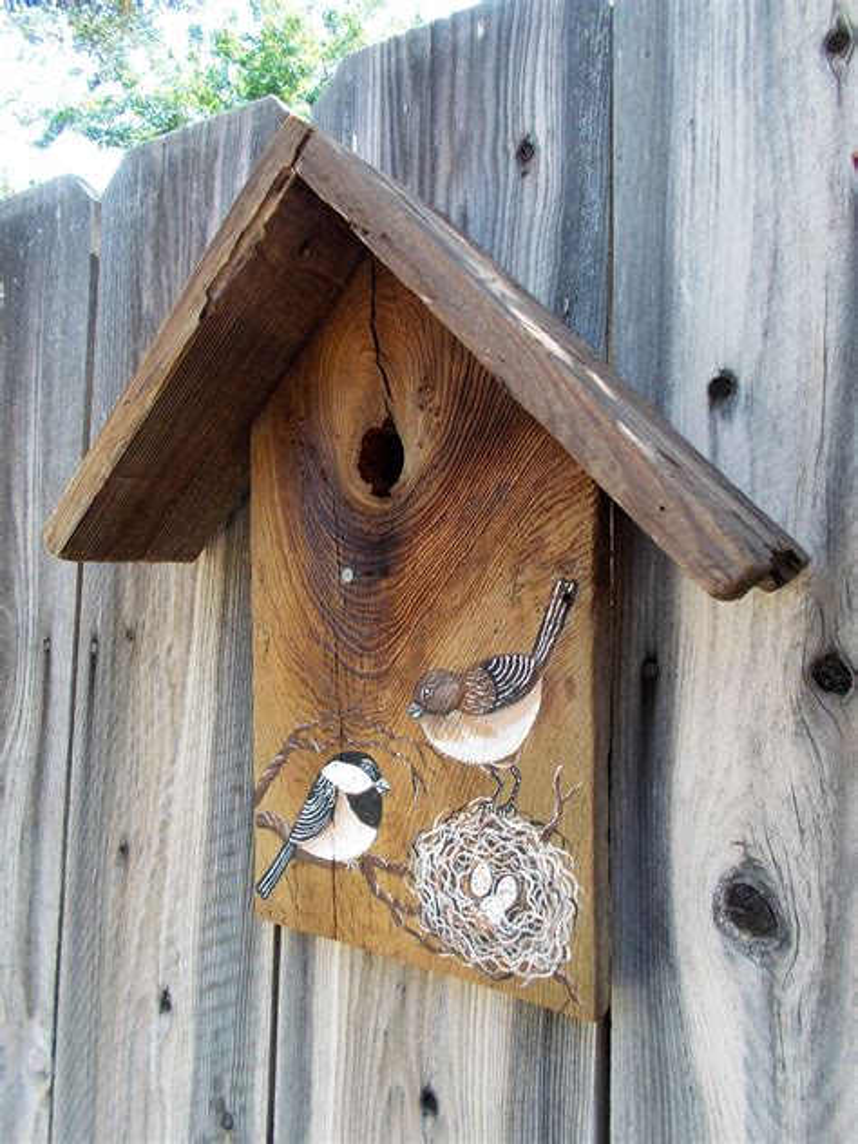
- the knot in wood at [750, 911] depth: 21.1 inches
- greater camera distance (pixel [66, 371], pixel [377, 829]): pixel [66, 371]
- measured depth of the birdhouse at [409, 567]: 22.5 inches
- d(the birdhouse at [409, 567], the knot in wood at [750, 911]): 7.5 inches
- d(pixel [726, 896], pixel [377, 829]): 5.7 inches
- est. distance pixel [66, 371] to pixel [393, 384]: 10.4 inches
